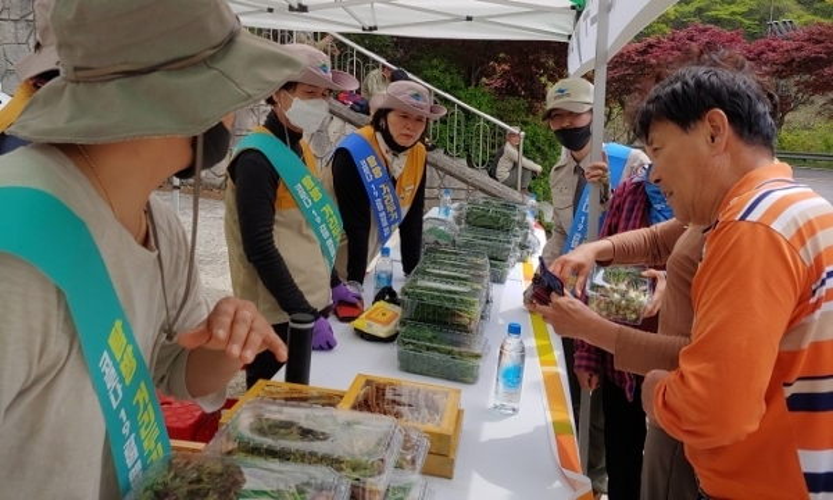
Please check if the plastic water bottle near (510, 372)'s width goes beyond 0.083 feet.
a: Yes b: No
a: Yes
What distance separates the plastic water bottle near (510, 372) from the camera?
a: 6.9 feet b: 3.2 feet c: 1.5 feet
a: 6.9 feet
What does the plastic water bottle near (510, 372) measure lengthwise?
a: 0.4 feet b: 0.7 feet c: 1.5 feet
b: 0.7 feet
